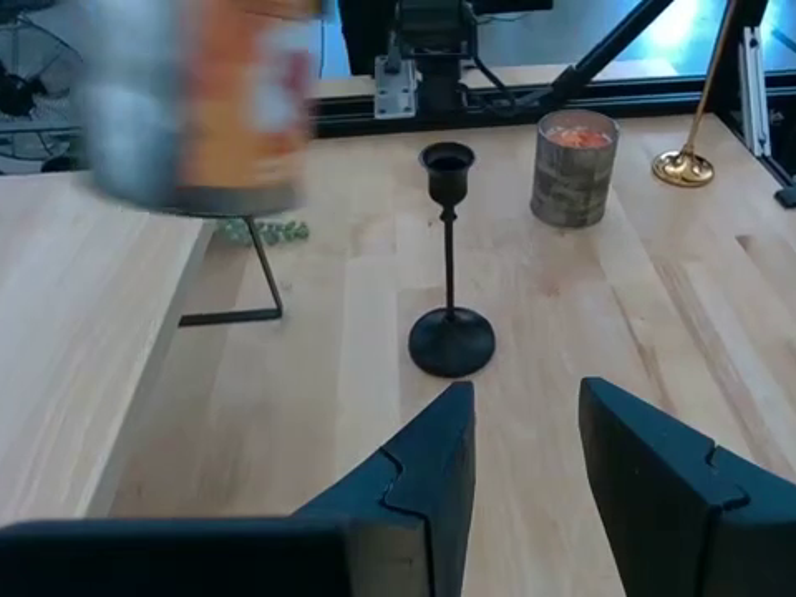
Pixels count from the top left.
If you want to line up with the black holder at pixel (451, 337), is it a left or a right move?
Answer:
Left.
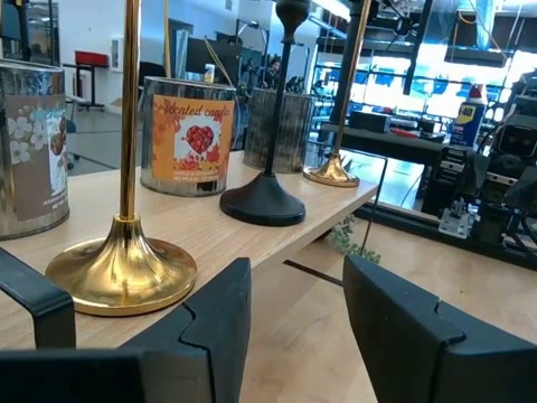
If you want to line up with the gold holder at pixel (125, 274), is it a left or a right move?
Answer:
Left.
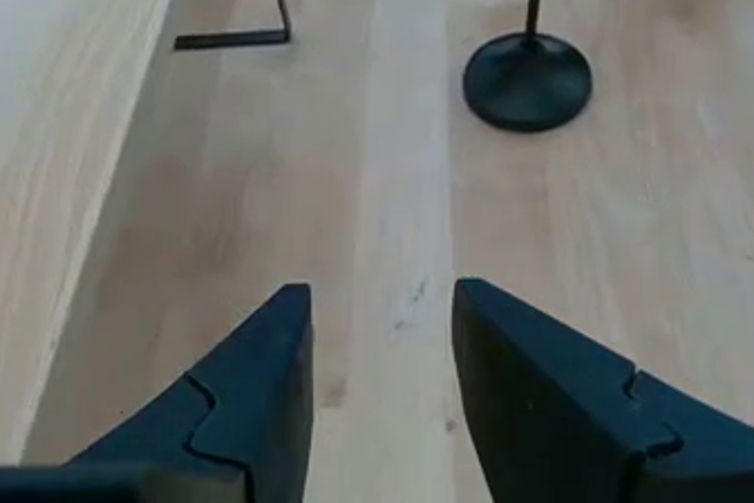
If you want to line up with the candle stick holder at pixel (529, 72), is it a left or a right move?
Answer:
Right.
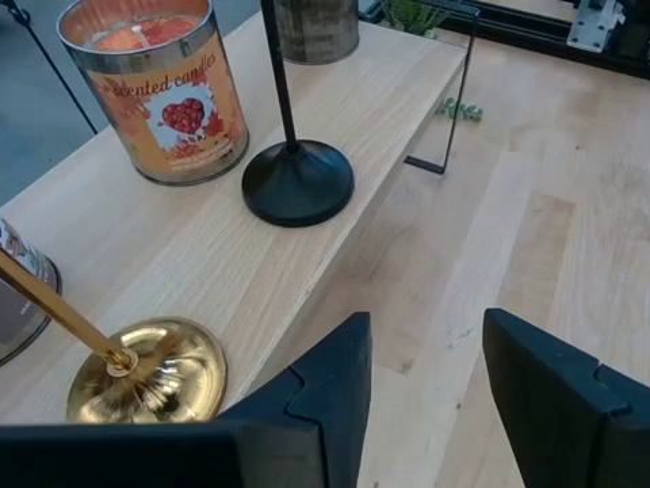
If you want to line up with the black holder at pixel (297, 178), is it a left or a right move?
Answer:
Left.
